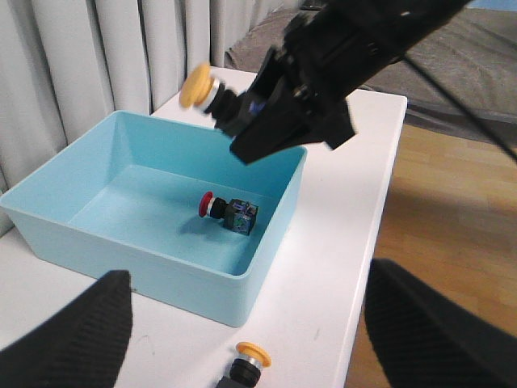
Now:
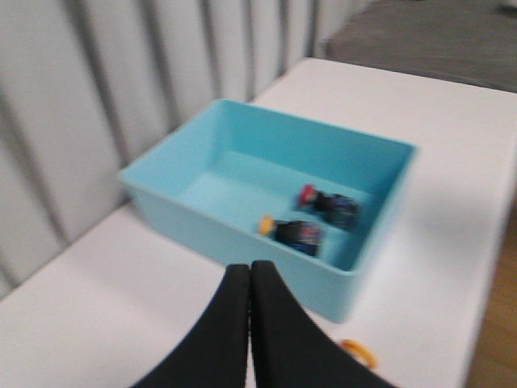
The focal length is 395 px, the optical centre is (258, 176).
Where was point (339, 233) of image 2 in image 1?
[238, 237]
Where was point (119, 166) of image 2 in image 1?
[2, 190]
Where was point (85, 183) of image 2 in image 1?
out of view
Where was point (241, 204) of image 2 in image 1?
[142, 218]
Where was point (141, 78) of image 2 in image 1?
[20, 93]
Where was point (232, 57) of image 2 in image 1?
[125, 69]
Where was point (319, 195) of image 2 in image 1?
[222, 202]
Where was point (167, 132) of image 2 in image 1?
[59, 149]
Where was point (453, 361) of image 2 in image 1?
[343, 347]
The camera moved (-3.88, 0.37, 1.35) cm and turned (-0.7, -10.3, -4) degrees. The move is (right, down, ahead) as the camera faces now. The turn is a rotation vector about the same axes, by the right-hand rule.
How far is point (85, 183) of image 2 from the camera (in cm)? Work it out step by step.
Match in image 1: out of view, so can't triangulate
Depth by eye ~ 49.9 cm
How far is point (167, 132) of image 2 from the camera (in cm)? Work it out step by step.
Match in image 1: (59, 149)
Lens distortion: small
With the camera's turn undone = (59, 149) rotated by (0.7, 10.3, 4) degrees = (144, 136)
Shift in x = 144 - 167 = -23 px
Pixels from centre = 144 - 258 = -114 px
Depth = (focal length * move right - pixels from centre * move ahead) / shift = (395 * (-3.88) - (-114) * 1.35) / (-23) = (-1532.6 - (-153.9)) / (-23) = -1378.7 / (-23) = 59.9 cm
